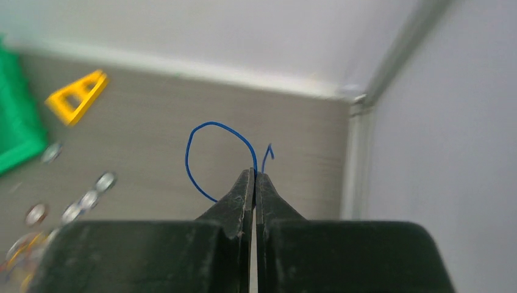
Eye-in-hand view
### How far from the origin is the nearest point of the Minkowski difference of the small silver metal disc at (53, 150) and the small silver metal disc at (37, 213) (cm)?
9

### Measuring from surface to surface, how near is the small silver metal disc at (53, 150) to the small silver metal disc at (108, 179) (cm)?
12

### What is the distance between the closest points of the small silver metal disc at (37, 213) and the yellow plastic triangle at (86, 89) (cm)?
18

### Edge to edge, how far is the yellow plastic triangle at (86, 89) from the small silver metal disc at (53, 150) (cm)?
4

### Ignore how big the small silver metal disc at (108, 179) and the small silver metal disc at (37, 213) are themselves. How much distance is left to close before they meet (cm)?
10

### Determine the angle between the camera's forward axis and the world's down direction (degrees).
21

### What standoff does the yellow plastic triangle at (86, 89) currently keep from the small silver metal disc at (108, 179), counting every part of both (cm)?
15

